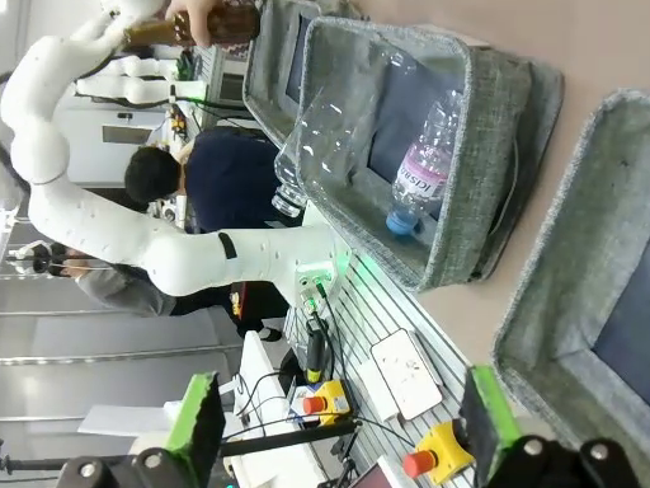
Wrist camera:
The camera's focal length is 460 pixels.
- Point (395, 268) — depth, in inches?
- It's roughly 17.0 in from the lens.
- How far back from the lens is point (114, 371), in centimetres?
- 330.9 cm from the camera.
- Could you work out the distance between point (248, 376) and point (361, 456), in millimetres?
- Looks like 431 mm.
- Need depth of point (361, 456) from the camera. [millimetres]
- That's 882 mm.
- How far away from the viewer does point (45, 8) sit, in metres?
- It's about 3.668 m away.
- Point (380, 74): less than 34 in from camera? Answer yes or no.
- Yes
